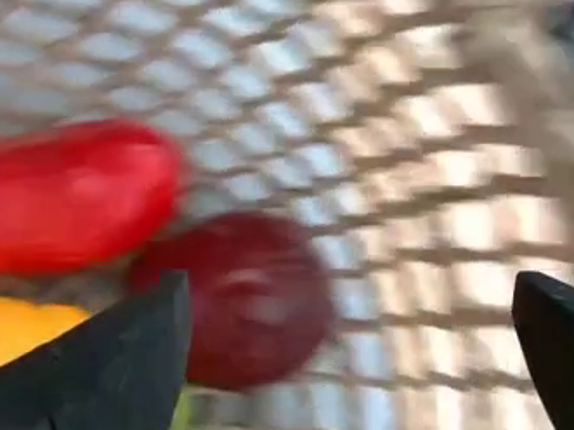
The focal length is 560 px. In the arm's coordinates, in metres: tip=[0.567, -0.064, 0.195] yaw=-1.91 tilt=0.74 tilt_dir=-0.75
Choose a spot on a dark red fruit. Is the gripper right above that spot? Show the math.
Dark red fruit: at (252, 297)
Going straight down, the gripper lands at: (227, 331)
Offset right in the picture ~ 0.008 m
Offset up in the picture ~ 0.013 m
Picture right, in the arm's axes = (cos(yaw), sin(yaw)) = (cos(-1.91), sin(-1.91)) = (-0.333, -0.943)
Picture up, in the arm's axes = (-sin(yaw), cos(yaw)) = (0.943, -0.333)
Move = offset right * picture right + offset up * picture up = 0.008 * (-0.333, -0.943) + 0.013 * (0.943, -0.333) = (0.010, -0.012) m
Target = tip + move = (0.567, -0.064) + (0.010, -0.012) = (0.577, -0.076) m
Length of the move = sqrt(0.010**2 + (-0.012)**2) = 0.016 m
Lined up (within 0.02 m)? 0.016 < 0.02, so yes
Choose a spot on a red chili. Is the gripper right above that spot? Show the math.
Red chili: at (35, 201)
Going straight down, the gripper lands at: (227, 331)
Offset right in the picture ~ -0.075 m
Offset up in the picture ~ 0.045 m
Picture right, in the arm's axes = (cos(yaw), sin(yaw)) = (cos(-1.91), sin(-1.91)) = (-0.333, -0.943)
Picture up, in the arm's axes = (-sin(yaw), cos(yaw)) = (0.943, -0.333)
Move = offset right * picture right + offset up * picture up = -0.075 * (-0.333, -0.943) + 0.045 * (0.943, -0.333) = (0.067, 0.056) m
Target = tip + move = (0.567, -0.064) + (0.067, 0.056) = (0.634, -0.008) m
Length of the move = sqrt(0.067**2 + 0.056**2) = 0.087 m
Lined up (within 0.02 m)? 0.087 >= 0.02, so no
